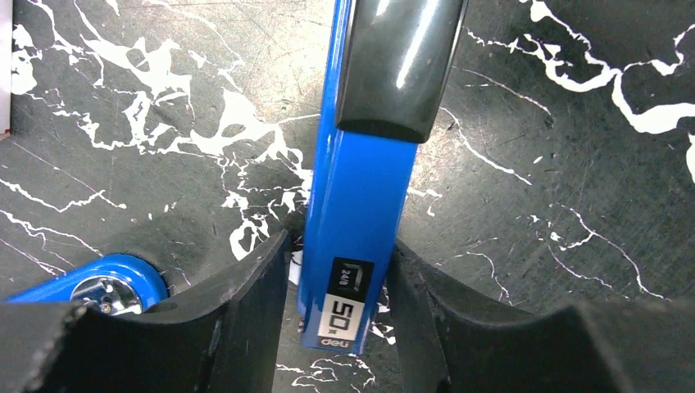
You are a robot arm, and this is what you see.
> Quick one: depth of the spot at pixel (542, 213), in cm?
15.3
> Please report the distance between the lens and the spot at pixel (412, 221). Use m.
0.152
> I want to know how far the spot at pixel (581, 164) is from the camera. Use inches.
5.9
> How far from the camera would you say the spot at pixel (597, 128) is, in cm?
14.6
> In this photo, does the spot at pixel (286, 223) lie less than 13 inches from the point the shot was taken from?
yes
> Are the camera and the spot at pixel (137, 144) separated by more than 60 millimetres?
yes
